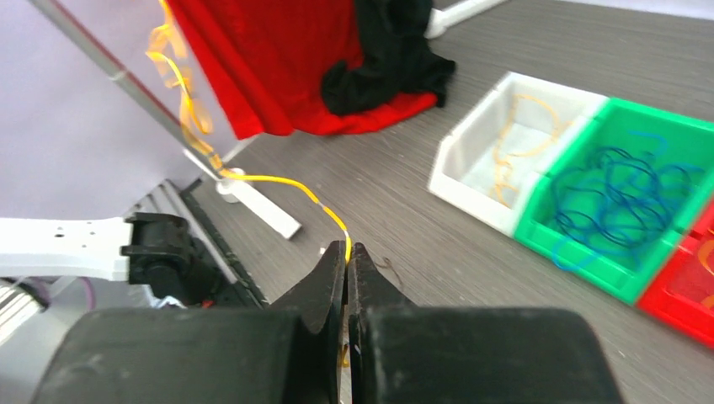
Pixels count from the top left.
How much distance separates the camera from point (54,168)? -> approximately 616 mm
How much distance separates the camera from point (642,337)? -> approximately 330 mm
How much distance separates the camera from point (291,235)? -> approximately 519 mm
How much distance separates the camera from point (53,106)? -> approximately 575 mm
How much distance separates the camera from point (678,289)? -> approximately 331 mm
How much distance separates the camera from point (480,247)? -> approximately 433 mm
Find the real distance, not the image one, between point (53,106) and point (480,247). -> approximately 679 mm
